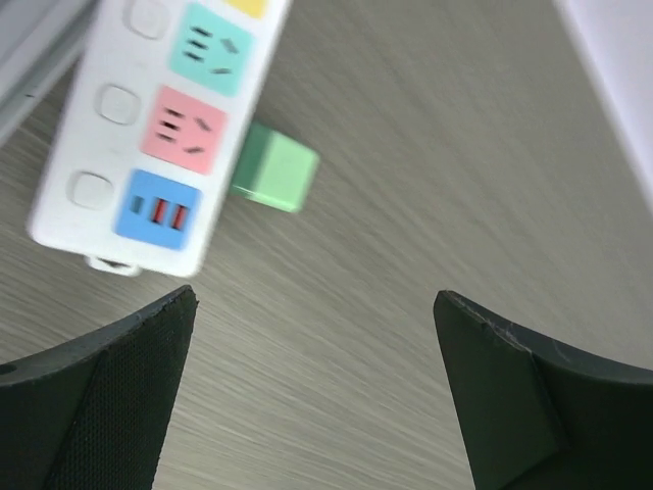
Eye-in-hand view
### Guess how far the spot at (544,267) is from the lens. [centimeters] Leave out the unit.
39.8

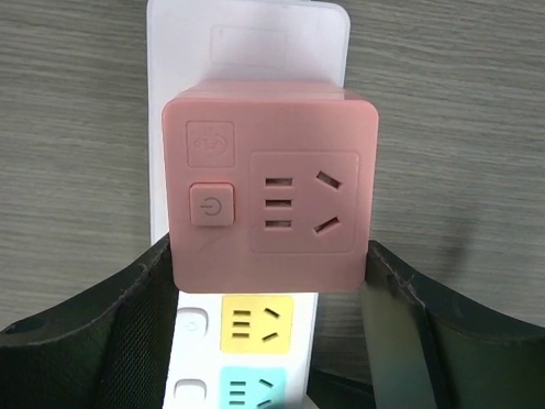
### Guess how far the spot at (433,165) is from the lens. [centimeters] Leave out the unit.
23.0

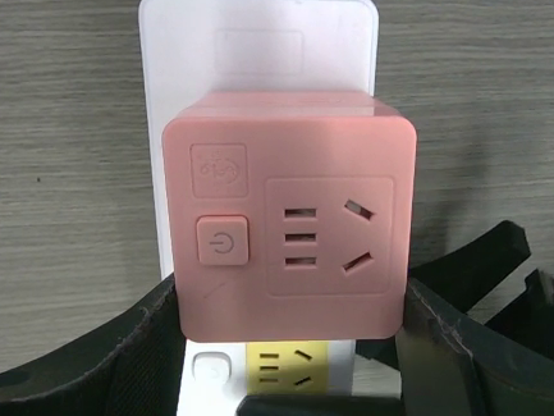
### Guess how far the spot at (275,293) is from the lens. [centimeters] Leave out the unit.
12.7

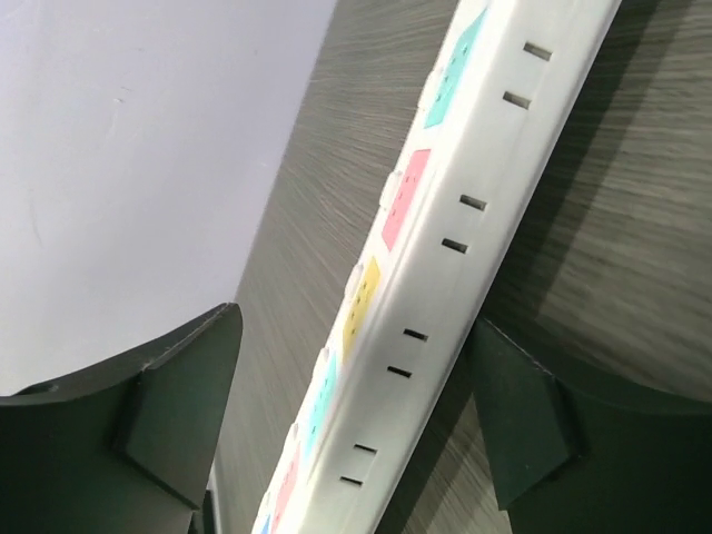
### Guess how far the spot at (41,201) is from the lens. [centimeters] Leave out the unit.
45.4

